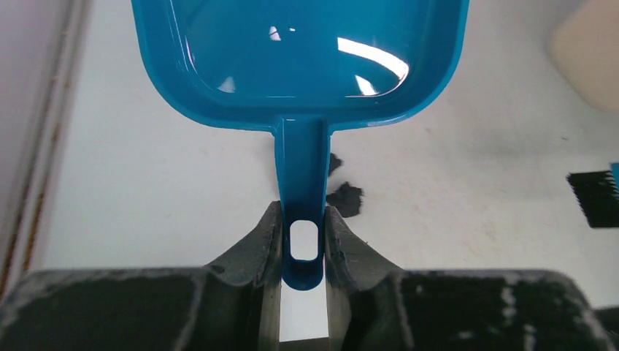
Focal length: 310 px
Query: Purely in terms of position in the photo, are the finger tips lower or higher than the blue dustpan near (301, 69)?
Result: Lower.
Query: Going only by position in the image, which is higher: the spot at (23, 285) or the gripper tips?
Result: The gripper tips.
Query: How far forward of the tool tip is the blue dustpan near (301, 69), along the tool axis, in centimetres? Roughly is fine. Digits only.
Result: 4
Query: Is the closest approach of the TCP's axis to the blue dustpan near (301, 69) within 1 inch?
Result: Nope.
